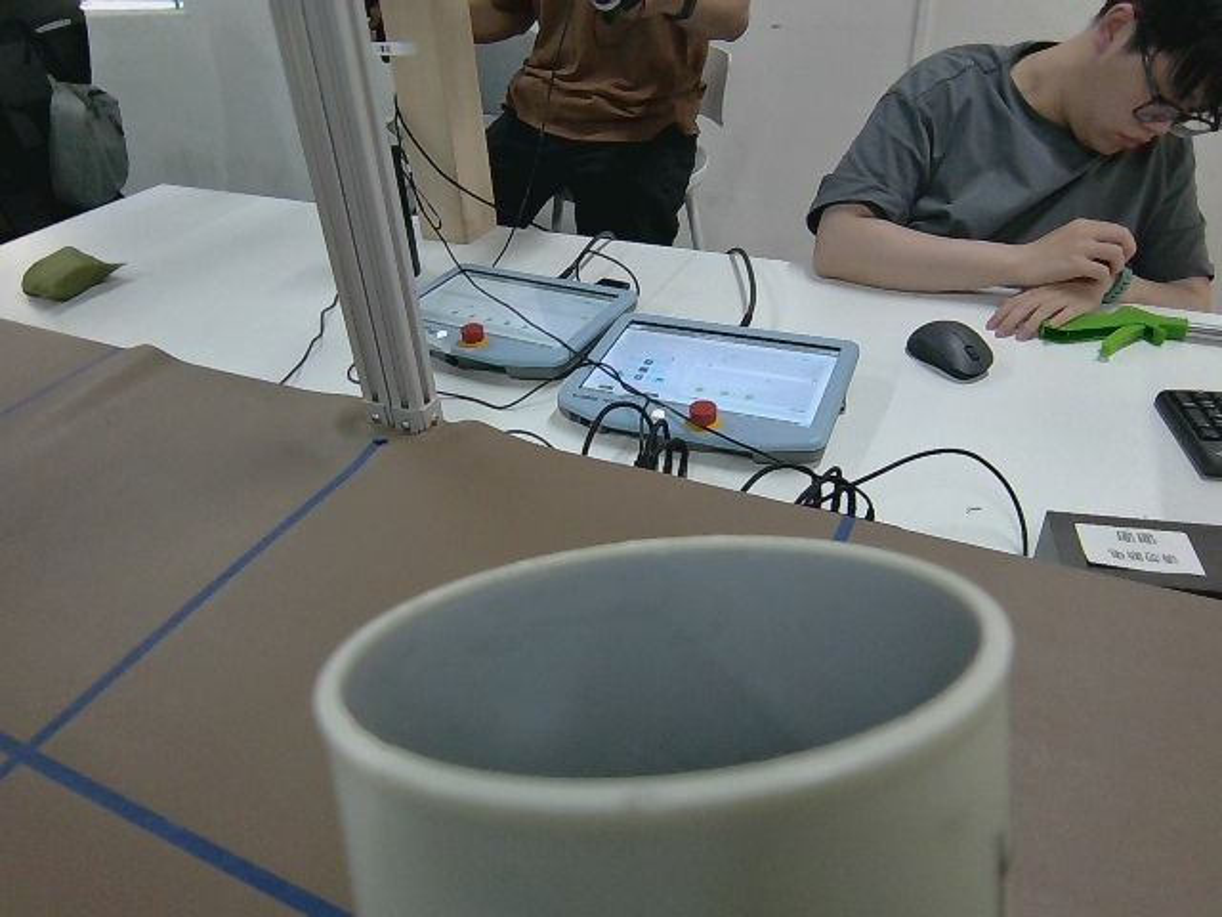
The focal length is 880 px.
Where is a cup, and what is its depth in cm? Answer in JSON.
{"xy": [669, 726], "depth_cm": 15.0}
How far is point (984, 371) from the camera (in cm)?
100.9
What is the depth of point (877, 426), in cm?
94.3
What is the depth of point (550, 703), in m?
0.146
